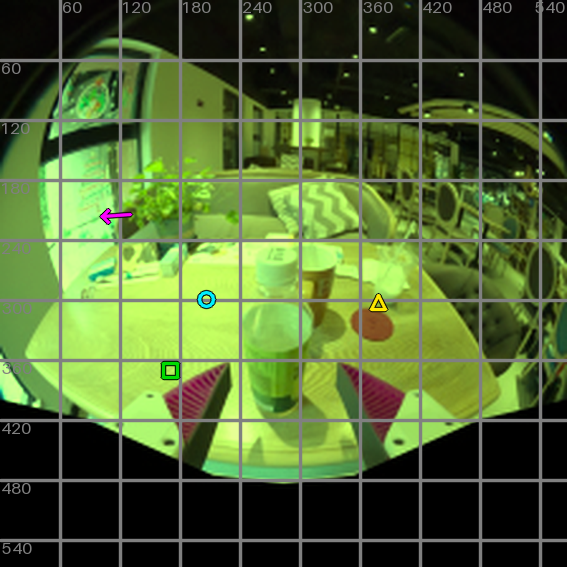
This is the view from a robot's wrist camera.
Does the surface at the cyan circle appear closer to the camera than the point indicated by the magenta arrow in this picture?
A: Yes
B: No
A: Yes
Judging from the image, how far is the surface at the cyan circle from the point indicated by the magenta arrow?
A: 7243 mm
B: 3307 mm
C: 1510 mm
C: 1510 mm
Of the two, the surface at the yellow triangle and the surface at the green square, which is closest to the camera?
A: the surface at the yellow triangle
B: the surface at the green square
B: the surface at the green square
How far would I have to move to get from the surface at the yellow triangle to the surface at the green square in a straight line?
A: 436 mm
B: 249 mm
A: 436 mm
